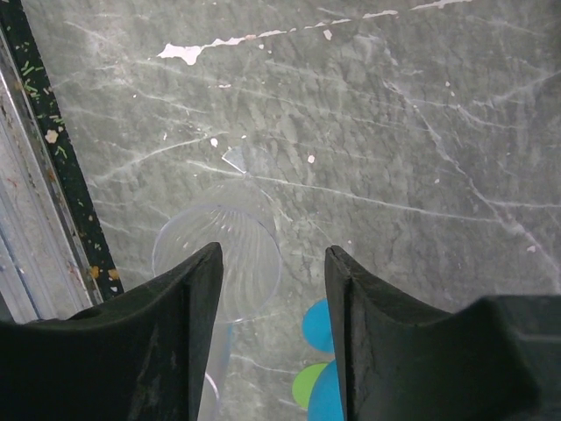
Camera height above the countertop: 33.5 centimeters
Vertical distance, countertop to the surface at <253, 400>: 0.0 centimeters
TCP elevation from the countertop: 19.7 centimeters
